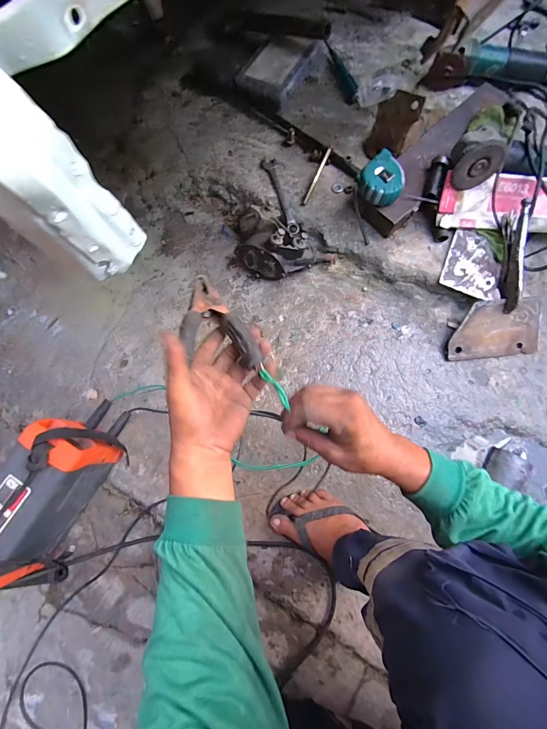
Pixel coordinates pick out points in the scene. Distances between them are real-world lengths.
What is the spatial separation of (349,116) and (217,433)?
0.897m

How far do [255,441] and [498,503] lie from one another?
1.428 ft

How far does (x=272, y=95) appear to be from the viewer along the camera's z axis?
0.843m

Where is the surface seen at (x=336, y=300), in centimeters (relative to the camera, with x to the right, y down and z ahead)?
(14.1, -14.2, 75.9)

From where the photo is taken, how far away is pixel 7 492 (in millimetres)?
520

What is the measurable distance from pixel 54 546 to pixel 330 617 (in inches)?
20.36

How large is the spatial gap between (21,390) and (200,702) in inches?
28.28

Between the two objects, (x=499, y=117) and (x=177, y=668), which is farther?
(x=499, y=117)

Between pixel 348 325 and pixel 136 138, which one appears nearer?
pixel 348 325

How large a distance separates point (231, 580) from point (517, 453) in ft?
2.126

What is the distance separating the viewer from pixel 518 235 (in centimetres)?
69.5

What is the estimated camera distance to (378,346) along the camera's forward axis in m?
0.734

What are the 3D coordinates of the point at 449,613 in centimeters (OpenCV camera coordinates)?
(11.4, 16.1, 22.0)

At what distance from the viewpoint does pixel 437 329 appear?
744 millimetres

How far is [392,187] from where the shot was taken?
0.683 metres

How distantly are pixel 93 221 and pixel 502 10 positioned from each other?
142.4 cm

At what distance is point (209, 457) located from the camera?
341mm

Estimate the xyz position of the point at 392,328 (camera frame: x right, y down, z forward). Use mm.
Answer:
(260, -79, 745)

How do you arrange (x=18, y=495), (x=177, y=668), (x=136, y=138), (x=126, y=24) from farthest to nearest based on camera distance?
(x=126, y=24) → (x=136, y=138) → (x=18, y=495) → (x=177, y=668)

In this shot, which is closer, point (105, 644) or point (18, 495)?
point (18, 495)

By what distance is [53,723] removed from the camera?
59.1 centimetres

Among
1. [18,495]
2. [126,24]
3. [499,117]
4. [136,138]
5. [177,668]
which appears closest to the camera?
[177,668]

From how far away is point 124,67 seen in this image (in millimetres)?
960
